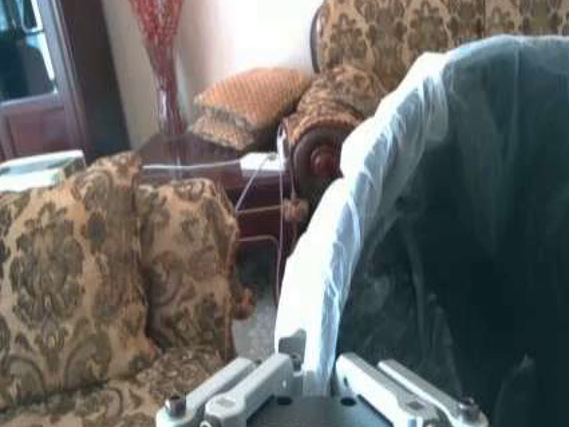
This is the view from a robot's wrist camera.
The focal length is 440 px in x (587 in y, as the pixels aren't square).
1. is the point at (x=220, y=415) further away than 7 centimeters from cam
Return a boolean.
true
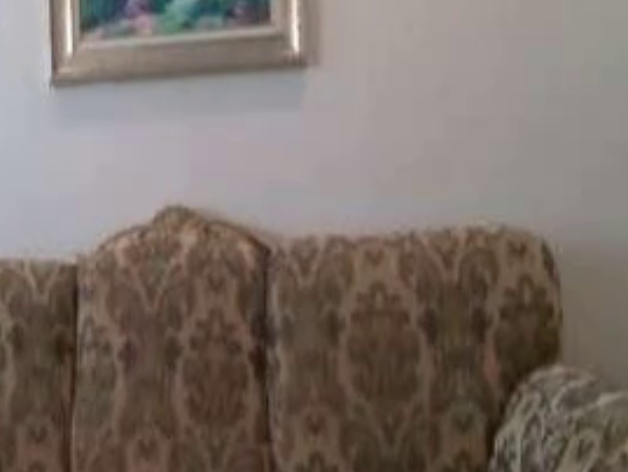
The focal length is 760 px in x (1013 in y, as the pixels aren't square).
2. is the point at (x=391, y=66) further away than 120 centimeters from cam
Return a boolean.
true
